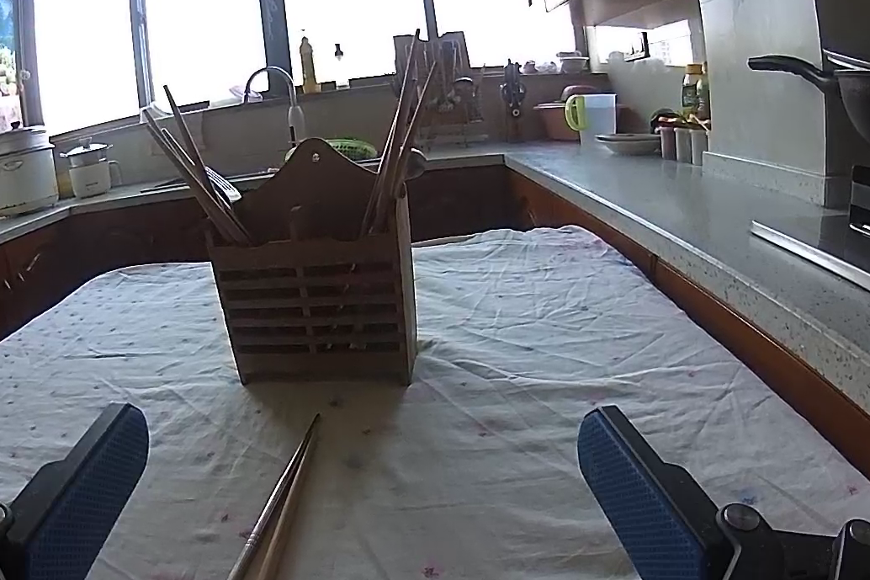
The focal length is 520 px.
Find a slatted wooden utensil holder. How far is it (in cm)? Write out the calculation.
Position in the image: (313, 308)
Endpoints: (312, 184), (312, 380)
Size in pixels = 380 - 184 = 196 px
Actual size ~ 15.9 cm
Distance from the camera = focal length * actual size / size in pixels = 520 * 15.9 / 196 = 42.2 cm
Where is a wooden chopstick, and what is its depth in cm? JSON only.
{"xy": [266, 577], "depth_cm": 21.0}
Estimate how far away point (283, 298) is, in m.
0.389
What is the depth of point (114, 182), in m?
1.916
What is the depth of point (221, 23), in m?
2.106
